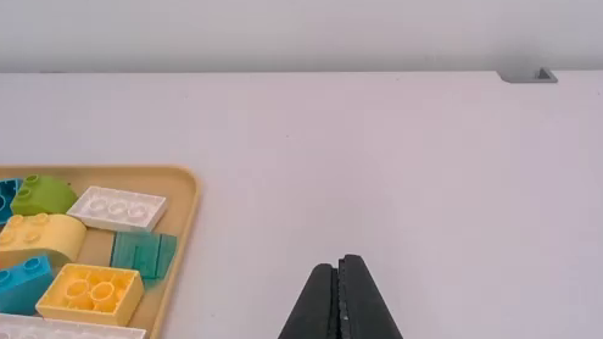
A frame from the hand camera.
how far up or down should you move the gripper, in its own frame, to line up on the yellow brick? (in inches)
5.7 inches down
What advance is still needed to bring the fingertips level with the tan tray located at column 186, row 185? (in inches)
10.0 inches
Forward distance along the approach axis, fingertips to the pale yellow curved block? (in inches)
6.9 inches
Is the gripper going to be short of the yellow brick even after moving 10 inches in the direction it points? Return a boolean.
false
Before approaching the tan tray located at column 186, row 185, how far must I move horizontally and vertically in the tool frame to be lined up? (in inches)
4.8 inches left, 6.0 inches down
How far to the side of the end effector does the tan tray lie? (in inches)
4.8 inches left
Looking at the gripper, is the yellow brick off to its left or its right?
left
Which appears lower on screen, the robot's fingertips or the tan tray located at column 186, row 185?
the robot's fingertips
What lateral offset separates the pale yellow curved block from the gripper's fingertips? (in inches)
7.8 inches left
